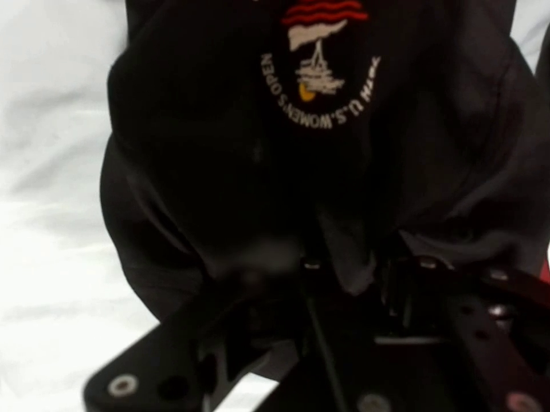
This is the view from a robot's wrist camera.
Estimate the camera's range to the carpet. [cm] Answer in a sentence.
I don't see the carpet anywhere in the frame.
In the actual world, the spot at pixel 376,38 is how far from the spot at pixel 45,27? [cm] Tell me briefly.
Roughly 15.5 cm.
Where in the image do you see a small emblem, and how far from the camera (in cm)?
323,63, 16.6 cm
